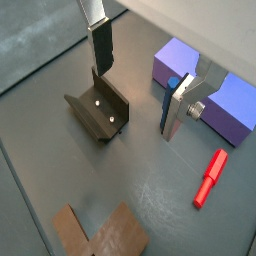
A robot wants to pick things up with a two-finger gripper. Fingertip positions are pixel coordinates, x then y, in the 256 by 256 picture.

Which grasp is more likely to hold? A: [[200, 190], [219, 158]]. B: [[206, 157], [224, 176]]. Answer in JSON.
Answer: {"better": "B", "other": "too_narrow"}

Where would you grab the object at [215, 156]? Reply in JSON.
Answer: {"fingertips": [[198, 168], [219, 189]]}

